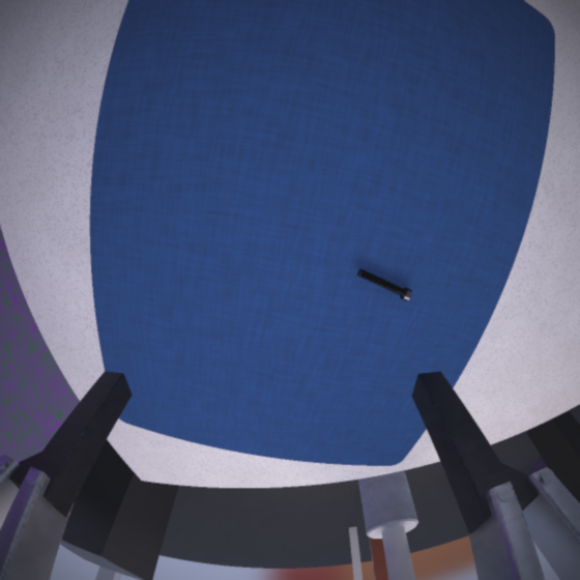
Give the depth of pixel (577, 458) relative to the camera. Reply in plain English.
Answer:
It's 96.3 centimeters away.
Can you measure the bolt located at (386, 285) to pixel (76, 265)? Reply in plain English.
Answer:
Approximately 24.8 centimeters.
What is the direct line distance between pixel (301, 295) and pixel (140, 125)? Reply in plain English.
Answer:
Around 16.6 centimeters, point to point.
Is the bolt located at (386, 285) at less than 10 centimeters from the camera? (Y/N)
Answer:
N
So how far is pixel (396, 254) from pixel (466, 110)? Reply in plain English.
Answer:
roughly 11.8 centimeters
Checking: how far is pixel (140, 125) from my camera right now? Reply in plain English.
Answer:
The camera is 16.1 centimeters from pixel (140, 125).
